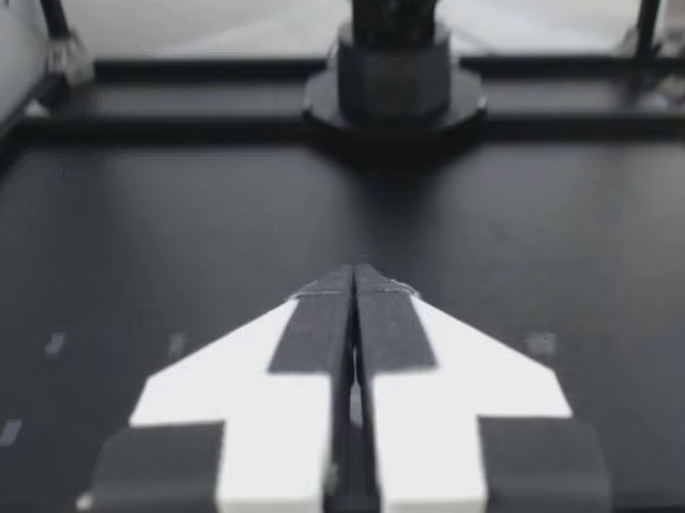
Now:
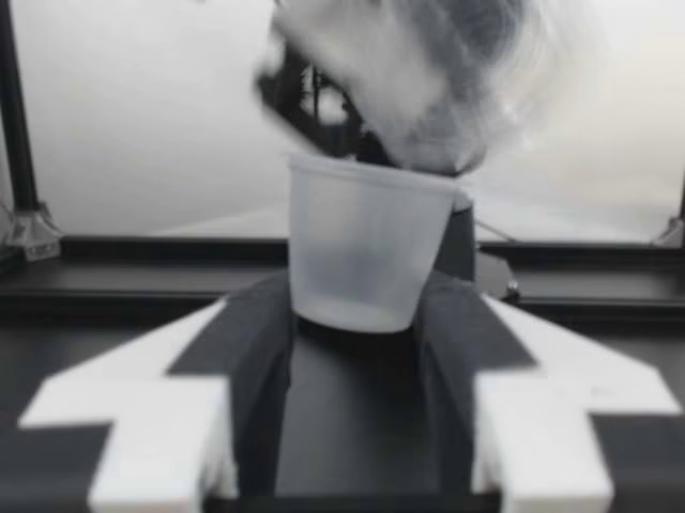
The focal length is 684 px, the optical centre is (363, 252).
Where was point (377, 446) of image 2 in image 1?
[372, 238]
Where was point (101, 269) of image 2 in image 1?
[135, 92]
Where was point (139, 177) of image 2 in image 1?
out of view
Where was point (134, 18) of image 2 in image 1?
out of view
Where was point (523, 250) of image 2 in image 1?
[499, 64]
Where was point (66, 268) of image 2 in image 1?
[104, 89]
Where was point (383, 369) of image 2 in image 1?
[377, 178]
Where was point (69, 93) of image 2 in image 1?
out of view
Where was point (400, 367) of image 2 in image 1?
[390, 176]
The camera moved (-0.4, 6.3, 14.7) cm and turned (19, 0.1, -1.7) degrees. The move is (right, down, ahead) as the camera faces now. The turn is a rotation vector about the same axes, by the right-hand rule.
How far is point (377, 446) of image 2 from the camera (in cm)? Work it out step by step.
In image 1: (372, 238)
Lens distortion: small
With the camera's turn undone = (372, 238) rotated by (-19, -0.1, 1.7) degrees = (368, 472)
Shift in y = 472 − 446 = 26 px
Pixels from centre = 472 − 252 = 220 px
Depth = (focal length × move down − pixels from centre × move ahead) ÷ shift = (684 × 6.3 − 220 × 14.7) ÷ 26 = (4309.2 − 3234) ÷ 26 = 1075.2 ÷ 26 = 41.4 cm
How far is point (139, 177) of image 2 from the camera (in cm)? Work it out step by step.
In image 1: out of view, so can't triangulate
Depth ≈ 91.1 cm
